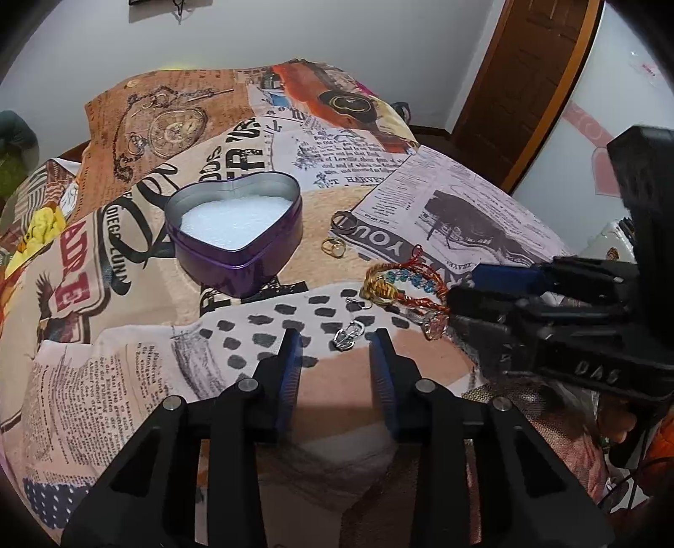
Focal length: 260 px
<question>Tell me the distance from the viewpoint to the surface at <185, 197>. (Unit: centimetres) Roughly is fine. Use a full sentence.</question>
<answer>Measured from the camera, the surface at <185, 197> is 17cm away.</answer>
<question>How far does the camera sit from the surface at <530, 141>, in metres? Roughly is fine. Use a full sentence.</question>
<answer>Seen from the camera, the surface at <530, 141> lies at a depth of 0.81m.</answer>
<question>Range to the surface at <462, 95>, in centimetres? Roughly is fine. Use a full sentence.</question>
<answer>The z-distance from the camera to the surface at <462, 95> is 157cm.</answer>
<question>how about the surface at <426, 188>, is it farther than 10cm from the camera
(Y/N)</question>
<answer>Y.</answer>
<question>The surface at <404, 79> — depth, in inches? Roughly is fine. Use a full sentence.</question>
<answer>The depth of the surface at <404, 79> is 54in.</answer>
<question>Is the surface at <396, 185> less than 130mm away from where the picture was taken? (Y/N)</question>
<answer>N.</answer>
